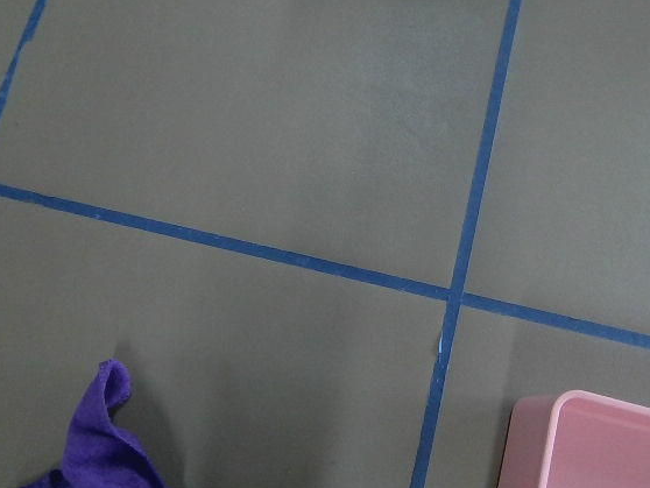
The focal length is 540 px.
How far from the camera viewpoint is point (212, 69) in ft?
1.473

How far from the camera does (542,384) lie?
0.386 m

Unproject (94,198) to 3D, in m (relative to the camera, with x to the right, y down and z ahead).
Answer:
(-0.180, -0.036, 0.430)

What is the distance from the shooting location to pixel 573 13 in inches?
17.57

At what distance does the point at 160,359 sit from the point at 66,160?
0.582 ft

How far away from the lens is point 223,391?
39.6cm

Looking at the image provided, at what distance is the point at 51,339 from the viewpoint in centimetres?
40.9

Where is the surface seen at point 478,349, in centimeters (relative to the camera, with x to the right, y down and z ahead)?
(11.3, 7.8, 39.3)

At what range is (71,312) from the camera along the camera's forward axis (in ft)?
1.352

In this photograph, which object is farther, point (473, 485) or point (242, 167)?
point (242, 167)

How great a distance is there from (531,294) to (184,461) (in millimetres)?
282

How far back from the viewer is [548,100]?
0.431 metres

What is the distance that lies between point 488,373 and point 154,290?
257 mm

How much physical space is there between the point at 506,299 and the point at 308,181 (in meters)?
0.177

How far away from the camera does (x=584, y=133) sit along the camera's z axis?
1.391ft

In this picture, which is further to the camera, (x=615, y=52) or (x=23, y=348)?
(x=615, y=52)

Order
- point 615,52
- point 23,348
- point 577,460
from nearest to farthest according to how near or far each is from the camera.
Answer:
point 577,460 < point 23,348 < point 615,52

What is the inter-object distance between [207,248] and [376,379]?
161 millimetres

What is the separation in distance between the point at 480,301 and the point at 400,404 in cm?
9.7

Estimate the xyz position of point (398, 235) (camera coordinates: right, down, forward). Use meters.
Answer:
(0.057, -0.006, 0.413)

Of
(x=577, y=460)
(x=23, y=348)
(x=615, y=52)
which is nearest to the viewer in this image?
(x=577, y=460)

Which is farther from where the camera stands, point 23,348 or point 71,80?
point 71,80

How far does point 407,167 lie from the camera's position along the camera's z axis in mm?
425
